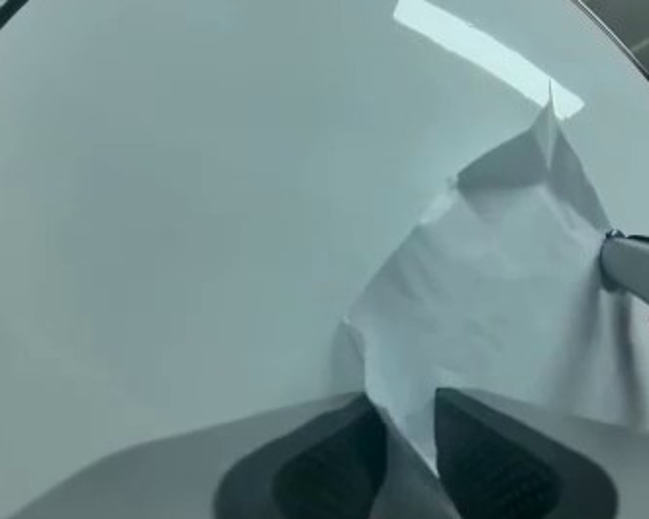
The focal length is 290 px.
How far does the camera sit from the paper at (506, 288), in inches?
About 4.7 inches

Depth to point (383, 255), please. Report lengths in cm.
About 11.6 centimetres

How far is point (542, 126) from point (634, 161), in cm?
About 14.0 centimetres

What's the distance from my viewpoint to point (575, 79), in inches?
About 6.5 inches

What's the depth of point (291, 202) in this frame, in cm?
About 11.4 centimetres

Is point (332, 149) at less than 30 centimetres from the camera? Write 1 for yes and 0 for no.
1

